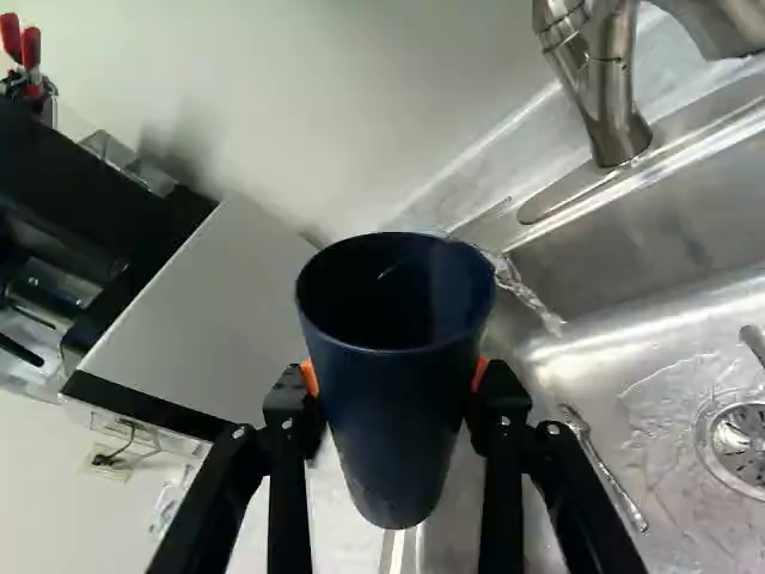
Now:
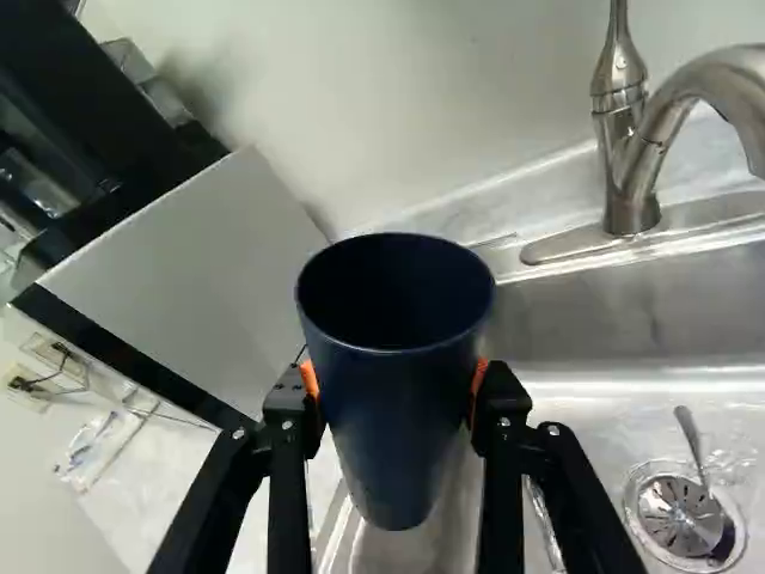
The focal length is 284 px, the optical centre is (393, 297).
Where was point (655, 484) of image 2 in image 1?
[728, 418]
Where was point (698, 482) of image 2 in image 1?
out of view
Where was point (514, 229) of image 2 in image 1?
[506, 193]
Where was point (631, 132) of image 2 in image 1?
[588, 56]
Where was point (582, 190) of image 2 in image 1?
[564, 133]
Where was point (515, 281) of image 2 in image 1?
[521, 244]
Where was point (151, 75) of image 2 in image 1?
[133, 159]
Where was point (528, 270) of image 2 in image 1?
[532, 229]
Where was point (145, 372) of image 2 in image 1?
[192, 424]
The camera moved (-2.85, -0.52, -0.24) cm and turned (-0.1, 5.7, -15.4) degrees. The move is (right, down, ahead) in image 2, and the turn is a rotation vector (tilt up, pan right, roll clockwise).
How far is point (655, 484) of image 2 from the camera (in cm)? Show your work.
Same point in image 1: (728, 418)
Lens distortion: too large to triangulate
Estimated depth ≈ 33.1 cm
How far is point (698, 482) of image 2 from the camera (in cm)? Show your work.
Same point in image 1: out of view, so can't triangulate
Estimated depth ≈ 31.1 cm
